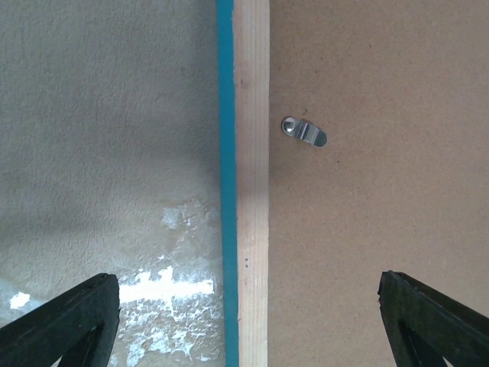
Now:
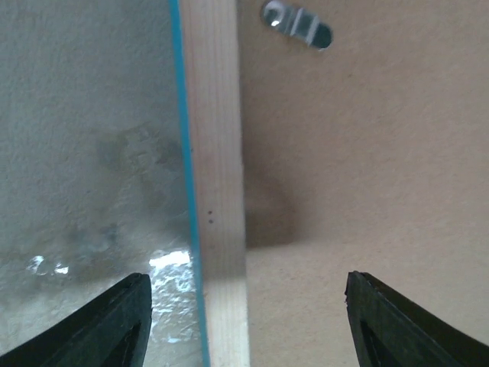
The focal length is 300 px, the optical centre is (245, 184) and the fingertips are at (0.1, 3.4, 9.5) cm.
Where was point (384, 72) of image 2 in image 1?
[361, 158]
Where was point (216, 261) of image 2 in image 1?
[248, 294]
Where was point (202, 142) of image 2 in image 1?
[244, 212]
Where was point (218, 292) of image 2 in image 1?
[248, 317]
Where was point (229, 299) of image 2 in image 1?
[255, 322]
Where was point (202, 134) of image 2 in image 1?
[244, 208]
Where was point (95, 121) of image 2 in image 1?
[164, 195]
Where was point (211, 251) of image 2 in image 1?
[245, 286]
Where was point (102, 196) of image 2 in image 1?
[163, 247]
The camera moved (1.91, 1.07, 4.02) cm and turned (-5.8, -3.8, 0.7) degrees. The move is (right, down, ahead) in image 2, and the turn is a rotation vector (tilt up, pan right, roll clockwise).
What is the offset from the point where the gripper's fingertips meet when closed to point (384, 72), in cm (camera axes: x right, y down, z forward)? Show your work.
In image 1: (361, 158)
Lens distortion: small
Without the rotation = (361, 158) rotated by (5.8, 3.8, -0.7) degrees = (386, 124)
Parallax in y = 124 − 72 = 52 px
Pixels from centre = 124 − 184 = -60 px
Depth = (focal length × move down − pixels from centre × move ahead) / parallax = (300 × 1.07 − (-60) × 4.02) / 52 = (321 − (-241.2)) / 52 = 562.2 / 52 = 10.8 cm
Right of the camera = (x − centre x) × depth / focal length = (384 − 245) × 10.8 / 300 = 5.0 cm
Down from the camera = (y − centre y) × depth / focal length = (72 − 184) × 10.8 / 300 = -4.0 cm
Offset = (right, down, depth) − fingertips = (5.0, -4.0, 10.8) − (0.1, 3.4, 9.5) = (4.9, -7.4, 1.3) cm
Between the fingers? no
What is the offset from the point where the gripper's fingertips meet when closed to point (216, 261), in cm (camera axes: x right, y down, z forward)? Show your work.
In image 1: (248, 294)
Lens distortion: small
Without the rotation = (248, 294) rotated by (5.8, 3.8, -0.7) degrees = (269, 261)
Parallax in x = 269 − 216 = 53 px
Pixels from centre = 269 − 245 = 24 px
Depth = (focal length × move right − pixels from centre × move ahead) / parallax = (300 × 1.91 − 24 × 4.02) / 53 = (573 − 96.48) / 53 = 476.52 / 53 = 9.0 cm
Right of the camera = (x − centre x) × depth / focal length = (216 − 245) × 9.0 / 300 = -0.9 cm
Down from the camera = (y − centre y) × depth / focal length = (261 − 184) × 9.0 / 300 = 2.3 cm
Offset = (right, down, depth) − fingertips = (-0.9, 2.3, 9.0) − (0.1, 3.4, 9.5) = (-1.0, -1.1, -0.5) cm
Between the fingers? maybe
